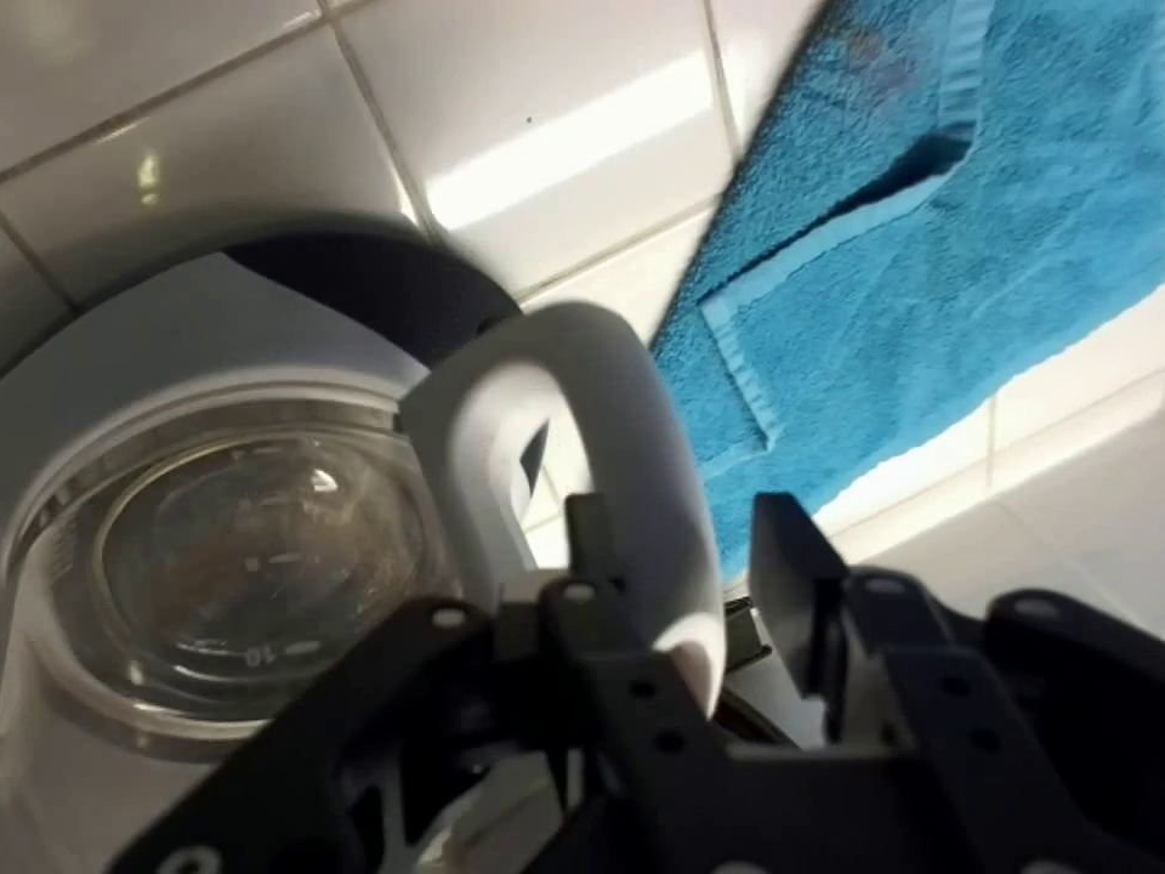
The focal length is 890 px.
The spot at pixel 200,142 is 0 cm above the counter.
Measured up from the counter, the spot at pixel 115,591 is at 6 cm.
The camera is 28 cm above the counter.
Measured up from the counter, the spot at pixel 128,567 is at 6 cm.
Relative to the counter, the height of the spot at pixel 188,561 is 5 cm.
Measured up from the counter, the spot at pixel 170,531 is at 5 cm.
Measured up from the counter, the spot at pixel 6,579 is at 6 cm.
